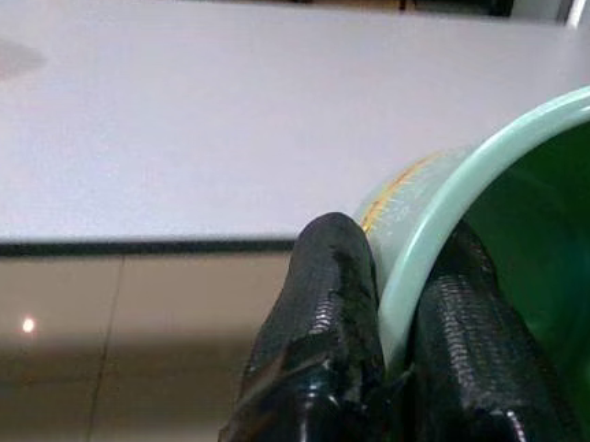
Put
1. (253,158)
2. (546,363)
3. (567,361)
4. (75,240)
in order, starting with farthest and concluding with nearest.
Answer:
(253,158) > (75,240) > (567,361) > (546,363)

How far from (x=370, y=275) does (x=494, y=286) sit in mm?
16

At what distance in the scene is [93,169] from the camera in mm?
412

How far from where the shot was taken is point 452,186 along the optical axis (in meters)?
0.071

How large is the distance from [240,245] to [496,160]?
28.8cm

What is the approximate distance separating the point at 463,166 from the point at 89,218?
12.82 inches

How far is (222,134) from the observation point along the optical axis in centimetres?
47.5

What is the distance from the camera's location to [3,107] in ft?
1.596

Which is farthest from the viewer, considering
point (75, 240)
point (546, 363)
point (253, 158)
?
point (253, 158)

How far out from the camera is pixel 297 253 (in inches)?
3.21

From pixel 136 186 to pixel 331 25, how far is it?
21.55 inches

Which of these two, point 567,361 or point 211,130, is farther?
point 211,130

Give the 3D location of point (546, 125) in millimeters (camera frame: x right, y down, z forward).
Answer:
(32, -12, 68)

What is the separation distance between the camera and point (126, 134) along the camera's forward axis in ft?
1.515

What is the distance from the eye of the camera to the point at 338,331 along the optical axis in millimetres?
61

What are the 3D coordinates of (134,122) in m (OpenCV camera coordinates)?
(-0.135, -0.084, 0.483)

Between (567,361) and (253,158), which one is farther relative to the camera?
(253,158)

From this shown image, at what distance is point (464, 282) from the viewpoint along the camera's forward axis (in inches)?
2.67

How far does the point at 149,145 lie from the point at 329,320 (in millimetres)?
410

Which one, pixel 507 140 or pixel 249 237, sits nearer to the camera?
pixel 507 140

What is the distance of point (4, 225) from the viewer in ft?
1.149

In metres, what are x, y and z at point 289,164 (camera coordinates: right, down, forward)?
(-0.004, -0.044, 0.439)

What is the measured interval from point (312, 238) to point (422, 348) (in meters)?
0.023
